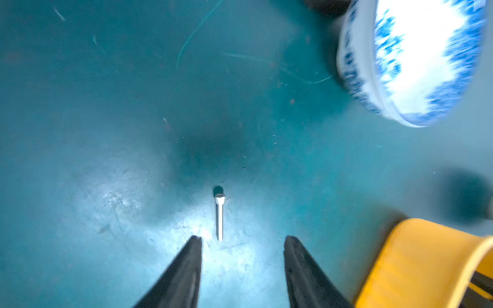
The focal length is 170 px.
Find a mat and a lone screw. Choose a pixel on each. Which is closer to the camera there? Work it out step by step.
Mat: pixel (106, 106), depth ≈ 10.5 cm
Lone screw: pixel (219, 217), depth ≈ 13.5 cm
Compare the depths: 10.5 < 13.5
Closer to the camera: mat
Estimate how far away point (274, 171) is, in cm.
14.7
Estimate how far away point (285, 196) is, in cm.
15.3
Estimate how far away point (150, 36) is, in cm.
10.9
